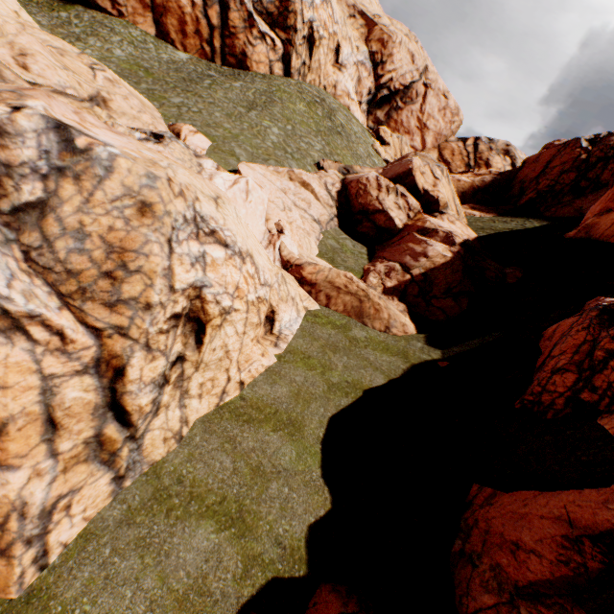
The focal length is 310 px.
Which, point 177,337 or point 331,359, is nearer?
point 177,337

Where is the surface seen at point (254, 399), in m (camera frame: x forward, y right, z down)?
(10.68, -1.82, 3.22)

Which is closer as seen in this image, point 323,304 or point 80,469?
point 80,469

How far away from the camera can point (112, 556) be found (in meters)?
6.75

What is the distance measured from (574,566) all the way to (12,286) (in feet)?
40.8

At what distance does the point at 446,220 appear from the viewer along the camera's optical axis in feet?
85.4

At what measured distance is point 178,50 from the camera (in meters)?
35.6

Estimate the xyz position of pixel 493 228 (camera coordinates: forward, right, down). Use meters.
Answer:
(29.44, 17.89, -7.50)

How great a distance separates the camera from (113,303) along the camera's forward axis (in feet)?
22.3

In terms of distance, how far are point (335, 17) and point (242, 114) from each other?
28743mm

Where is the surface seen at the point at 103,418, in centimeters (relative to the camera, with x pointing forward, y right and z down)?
(696, -462, 253)

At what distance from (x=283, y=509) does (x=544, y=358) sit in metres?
10.3

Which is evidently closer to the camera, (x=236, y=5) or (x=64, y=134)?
(x=64, y=134)

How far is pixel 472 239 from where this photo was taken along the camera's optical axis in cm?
2539

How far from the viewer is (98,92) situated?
17484 millimetres

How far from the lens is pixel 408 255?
20078 millimetres

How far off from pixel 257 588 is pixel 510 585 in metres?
5.49

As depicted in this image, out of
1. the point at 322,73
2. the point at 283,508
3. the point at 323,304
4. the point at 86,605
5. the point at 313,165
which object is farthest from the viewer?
the point at 322,73

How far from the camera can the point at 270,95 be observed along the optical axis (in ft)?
112

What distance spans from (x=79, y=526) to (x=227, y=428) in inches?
157

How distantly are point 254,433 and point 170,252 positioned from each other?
19.8ft

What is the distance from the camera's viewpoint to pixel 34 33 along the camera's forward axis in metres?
18.5

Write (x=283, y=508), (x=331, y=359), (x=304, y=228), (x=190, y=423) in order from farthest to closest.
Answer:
(x=304, y=228) > (x=331, y=359) > (x=190, y=423) > (x=283, y=508)
